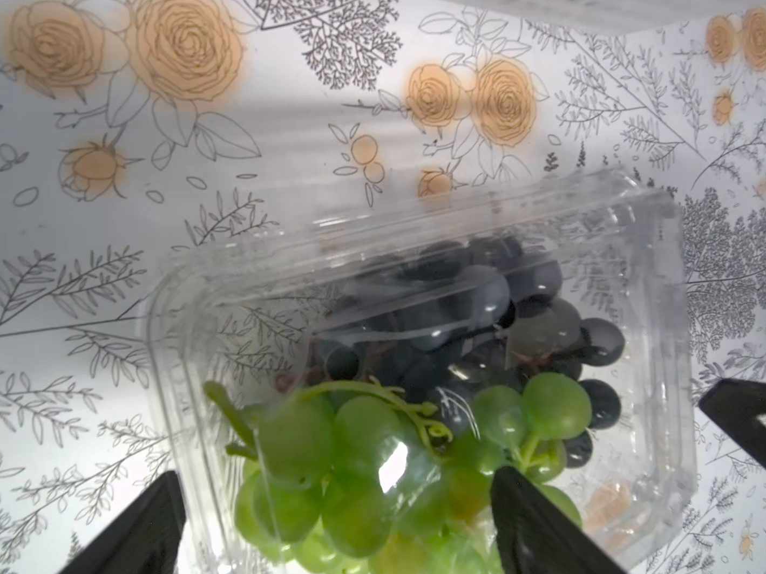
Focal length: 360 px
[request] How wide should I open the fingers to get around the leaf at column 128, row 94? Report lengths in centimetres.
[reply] It measures about 1.5 cm.
